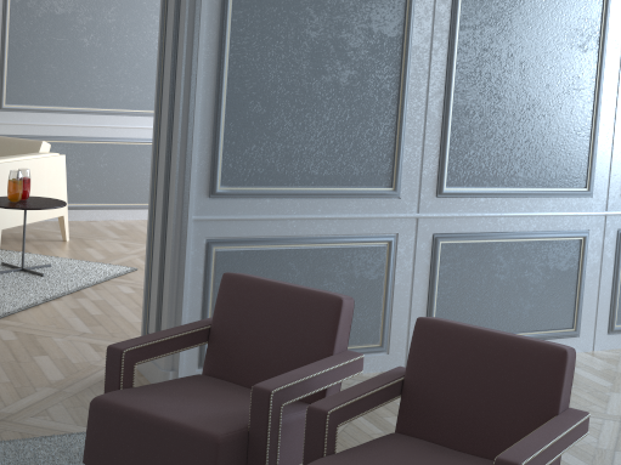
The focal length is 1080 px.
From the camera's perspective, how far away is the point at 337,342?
10.3 feet

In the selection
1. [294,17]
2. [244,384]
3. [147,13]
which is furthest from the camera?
[147,13]

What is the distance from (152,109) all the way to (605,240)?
3.81m

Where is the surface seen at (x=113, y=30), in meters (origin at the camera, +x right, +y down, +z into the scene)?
(-1.35, -1.39, 7.48)

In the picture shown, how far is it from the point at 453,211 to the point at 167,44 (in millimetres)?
1389

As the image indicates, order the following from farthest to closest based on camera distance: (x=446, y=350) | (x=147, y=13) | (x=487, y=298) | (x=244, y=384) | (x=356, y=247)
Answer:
1. (x=147, y=13)
2. (x=487, y=298)
3. (x=356, y=247)
4. (x=244, y=384)
5. (x=446, y=350)

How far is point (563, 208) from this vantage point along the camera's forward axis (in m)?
4.83

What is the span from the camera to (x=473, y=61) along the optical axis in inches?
176

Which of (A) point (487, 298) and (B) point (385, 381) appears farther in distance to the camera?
(A) point (487, 298)

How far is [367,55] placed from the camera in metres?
4.26

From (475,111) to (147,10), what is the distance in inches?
145

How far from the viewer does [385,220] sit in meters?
4.44

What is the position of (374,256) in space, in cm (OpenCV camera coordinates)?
(27, 10, 445)

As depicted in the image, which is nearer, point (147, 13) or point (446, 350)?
point (446, 350)

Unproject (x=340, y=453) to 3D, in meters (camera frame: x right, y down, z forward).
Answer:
(0.08, 0.54, 2.69)

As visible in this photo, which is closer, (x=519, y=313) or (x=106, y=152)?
(x=519, y=313)

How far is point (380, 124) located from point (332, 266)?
606 mm

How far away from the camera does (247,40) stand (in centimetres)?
404

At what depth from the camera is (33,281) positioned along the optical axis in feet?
18.9

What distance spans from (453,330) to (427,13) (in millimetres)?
1862

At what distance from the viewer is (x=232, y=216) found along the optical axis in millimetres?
4145

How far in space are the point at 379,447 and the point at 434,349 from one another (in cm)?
31

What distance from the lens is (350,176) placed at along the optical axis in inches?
171
